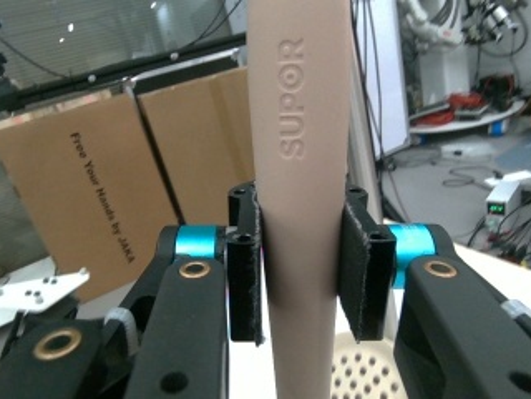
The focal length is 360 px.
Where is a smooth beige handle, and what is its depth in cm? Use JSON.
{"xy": [299, 45], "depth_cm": 7.4}
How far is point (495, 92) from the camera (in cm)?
267.7
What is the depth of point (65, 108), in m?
1.658
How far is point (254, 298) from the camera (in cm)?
8.0
